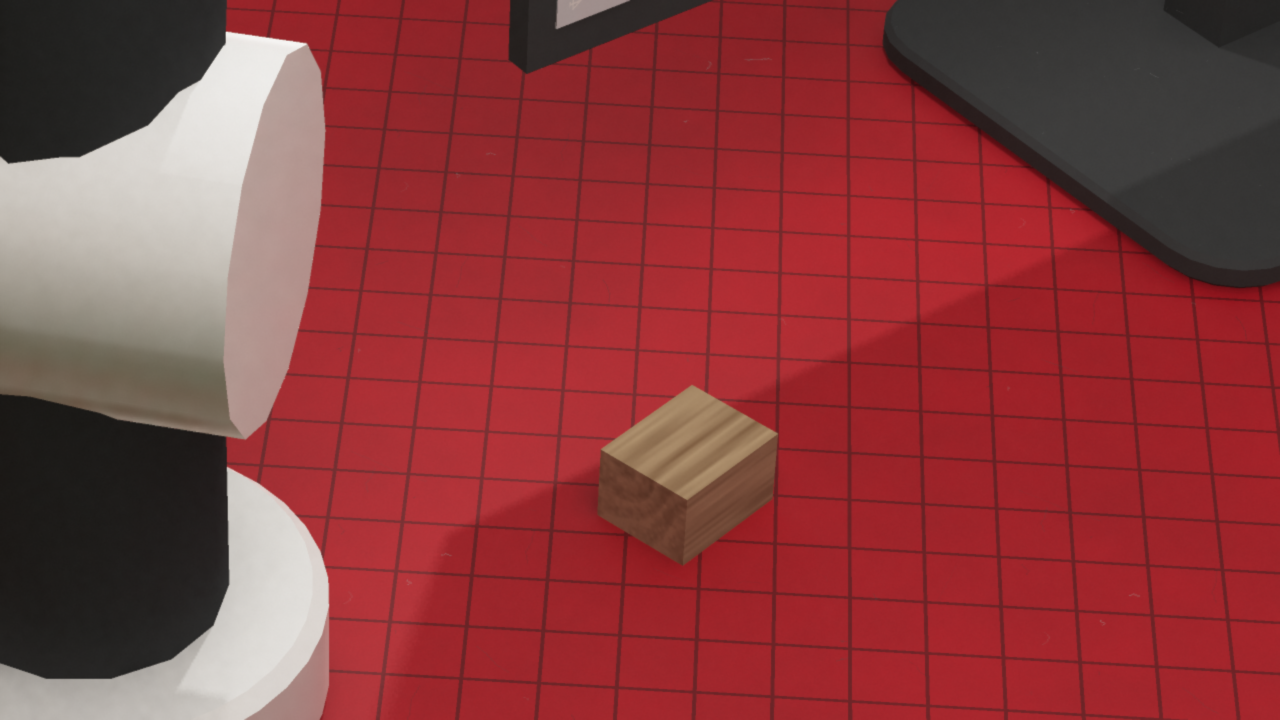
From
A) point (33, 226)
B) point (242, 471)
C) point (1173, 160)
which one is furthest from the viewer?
point (1173, 160)

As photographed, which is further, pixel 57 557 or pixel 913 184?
pixel 913 184

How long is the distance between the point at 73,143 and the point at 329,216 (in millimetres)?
305

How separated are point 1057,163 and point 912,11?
86 millimetres

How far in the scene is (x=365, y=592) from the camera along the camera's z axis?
43.50 inches

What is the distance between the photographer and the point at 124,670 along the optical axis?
1.024m

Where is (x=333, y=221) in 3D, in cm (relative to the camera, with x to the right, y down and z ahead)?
(-9.0, -4.1, 123.1)

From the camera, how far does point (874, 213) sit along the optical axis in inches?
49.08

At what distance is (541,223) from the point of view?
1.235 m

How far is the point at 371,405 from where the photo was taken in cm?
116.6

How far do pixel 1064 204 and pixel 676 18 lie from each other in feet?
0.482

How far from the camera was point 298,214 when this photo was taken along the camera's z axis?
992mm

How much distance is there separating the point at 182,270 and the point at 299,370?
0.249m

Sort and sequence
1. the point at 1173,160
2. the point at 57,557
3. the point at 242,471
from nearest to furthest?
the point at 57,557, the point at 242,471, the point at 1173,160

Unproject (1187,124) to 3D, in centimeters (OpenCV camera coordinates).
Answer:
(16.5, -7.1, 127.2)

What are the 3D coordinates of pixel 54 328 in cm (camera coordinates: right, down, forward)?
(-13.1, -0.7, 94.0)

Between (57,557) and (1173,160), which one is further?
(1173,160)

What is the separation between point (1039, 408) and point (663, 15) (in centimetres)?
16.0

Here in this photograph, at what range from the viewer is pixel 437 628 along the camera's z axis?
3.593 ft

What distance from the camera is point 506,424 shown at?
1.162 meters

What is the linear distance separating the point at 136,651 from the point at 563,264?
0.242m

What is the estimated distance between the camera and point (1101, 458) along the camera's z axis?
1.162m
